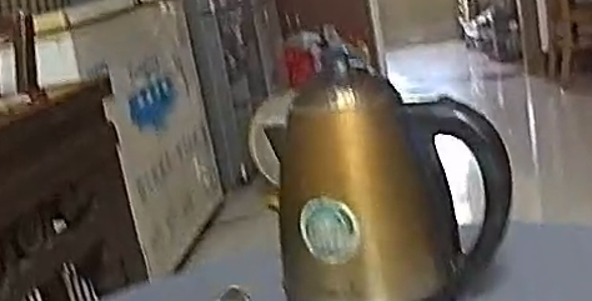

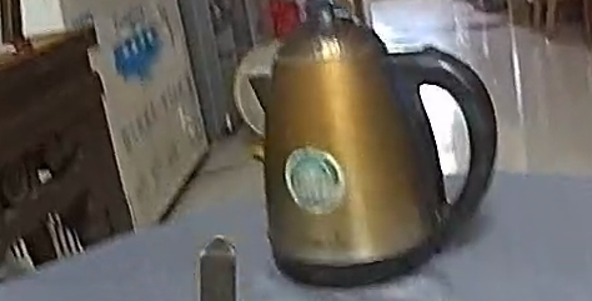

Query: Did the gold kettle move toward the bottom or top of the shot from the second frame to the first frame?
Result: bottom
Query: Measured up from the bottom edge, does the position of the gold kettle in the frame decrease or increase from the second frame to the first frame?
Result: decrease
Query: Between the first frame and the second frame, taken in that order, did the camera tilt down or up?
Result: down
